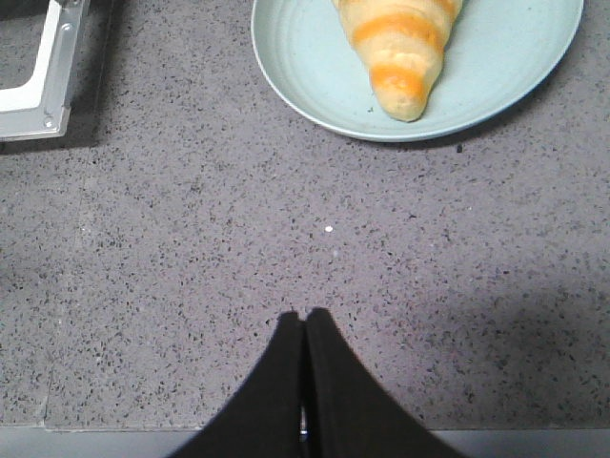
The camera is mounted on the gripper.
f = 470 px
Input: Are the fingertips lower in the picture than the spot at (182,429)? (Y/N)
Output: N.
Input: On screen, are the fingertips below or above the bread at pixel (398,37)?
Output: The fingertips appear below the bread at pixel (398,37) in the photo.
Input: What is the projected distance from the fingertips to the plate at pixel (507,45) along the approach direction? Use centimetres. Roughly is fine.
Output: The plate at pixel (507,45) is 21 cm ahead.
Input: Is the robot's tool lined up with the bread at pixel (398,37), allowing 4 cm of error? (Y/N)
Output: N
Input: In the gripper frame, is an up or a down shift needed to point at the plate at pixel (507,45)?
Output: Shift up.
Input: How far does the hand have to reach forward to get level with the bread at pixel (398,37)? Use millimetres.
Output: About 191 mm along the axis.
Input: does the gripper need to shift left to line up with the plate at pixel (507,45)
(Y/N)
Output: N
